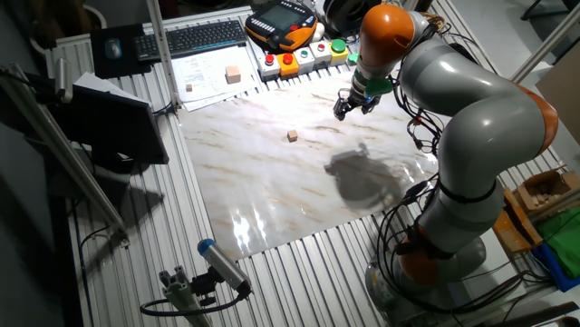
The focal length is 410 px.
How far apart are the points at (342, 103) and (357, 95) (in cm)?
5.5
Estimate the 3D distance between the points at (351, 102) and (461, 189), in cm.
53.5
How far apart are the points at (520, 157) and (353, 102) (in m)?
0.593
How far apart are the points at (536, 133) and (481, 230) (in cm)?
24.5
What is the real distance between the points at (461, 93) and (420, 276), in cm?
42.7
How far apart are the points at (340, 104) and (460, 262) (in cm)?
55.2
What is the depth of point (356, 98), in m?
1.211
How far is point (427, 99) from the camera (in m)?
0.849
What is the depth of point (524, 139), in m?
0.702
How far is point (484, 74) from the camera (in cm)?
80.7
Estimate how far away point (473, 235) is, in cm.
87.0
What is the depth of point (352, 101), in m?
1.237
